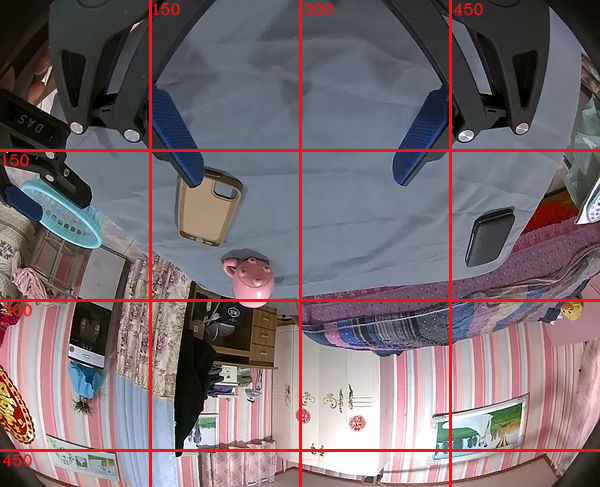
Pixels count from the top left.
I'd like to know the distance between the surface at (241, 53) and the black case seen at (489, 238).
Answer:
~42 cm
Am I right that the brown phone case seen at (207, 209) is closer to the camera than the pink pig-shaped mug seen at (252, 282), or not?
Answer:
yes
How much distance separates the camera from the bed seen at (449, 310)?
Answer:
~94 cm
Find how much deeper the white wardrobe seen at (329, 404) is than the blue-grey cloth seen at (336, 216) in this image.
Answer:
~206 cm
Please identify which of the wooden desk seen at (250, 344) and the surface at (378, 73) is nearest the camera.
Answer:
the surface at (378, 73)
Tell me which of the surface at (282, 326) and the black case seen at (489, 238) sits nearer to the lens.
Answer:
the black case seen at (489, 238)
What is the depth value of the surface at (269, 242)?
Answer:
~36 cm
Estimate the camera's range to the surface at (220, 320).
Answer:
~218 cm
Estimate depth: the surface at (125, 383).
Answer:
~106 cm
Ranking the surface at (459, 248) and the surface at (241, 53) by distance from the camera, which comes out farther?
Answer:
the surface at (459, 248)
